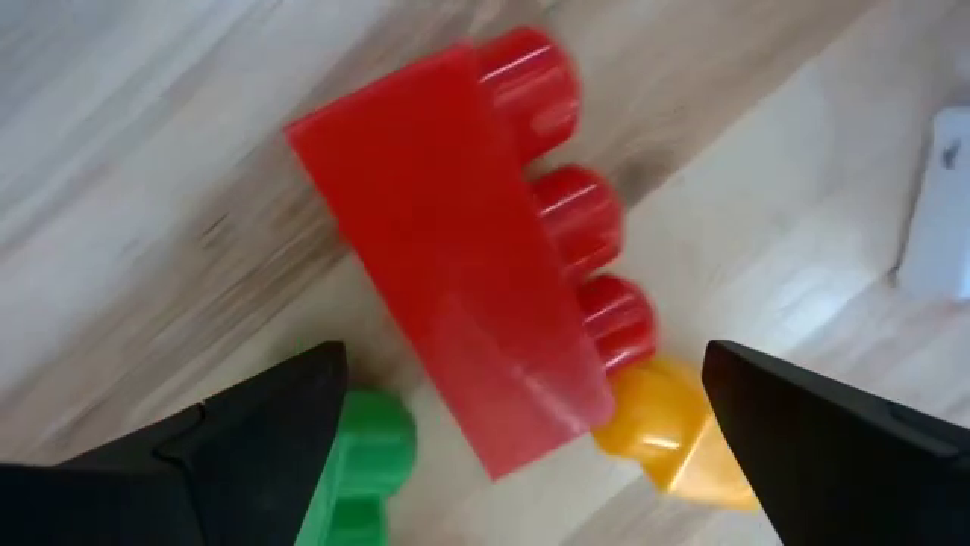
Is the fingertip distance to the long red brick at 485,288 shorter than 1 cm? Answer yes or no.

No

